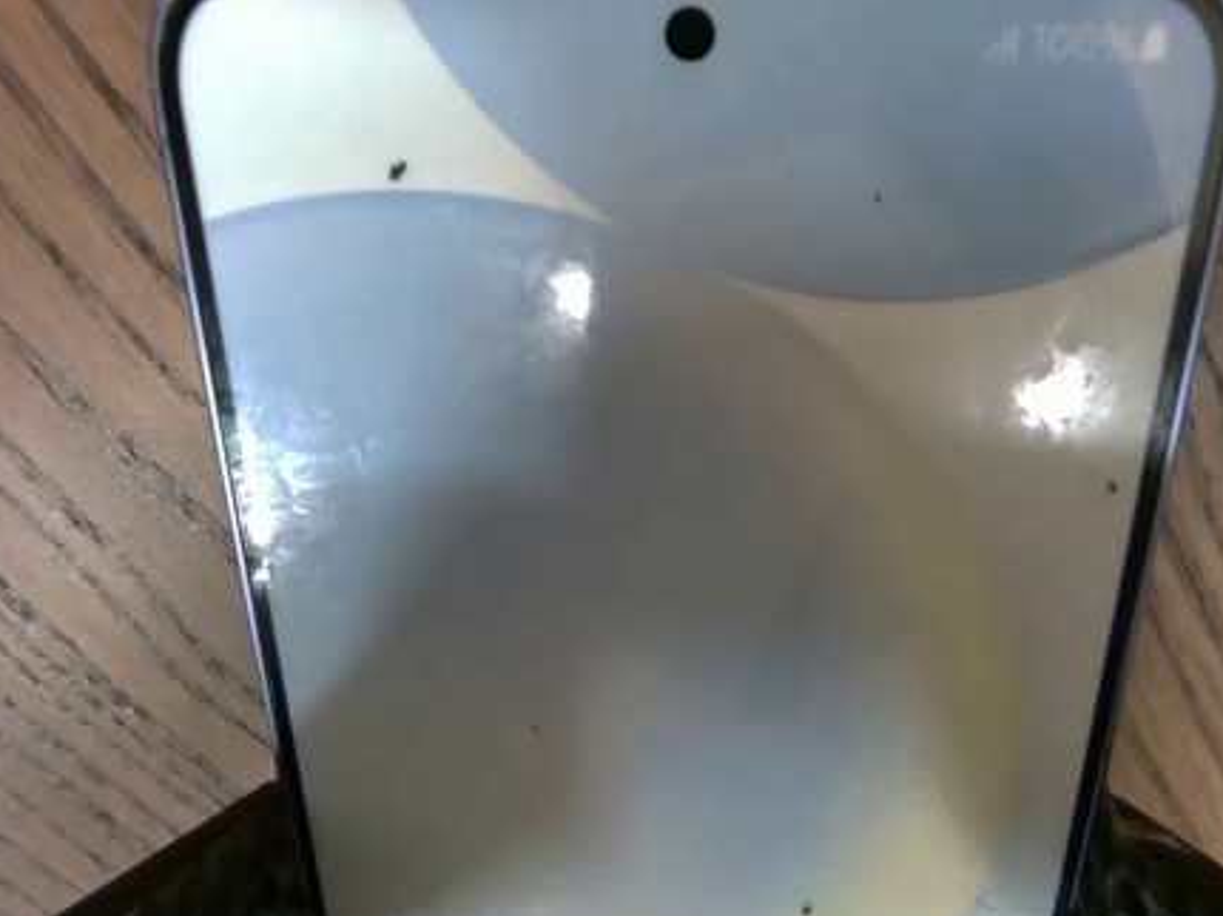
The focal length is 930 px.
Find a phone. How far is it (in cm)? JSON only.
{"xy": [698, 291], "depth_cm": 6.5}
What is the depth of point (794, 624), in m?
0.07
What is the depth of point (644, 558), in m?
0.07
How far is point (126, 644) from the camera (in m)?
0.09
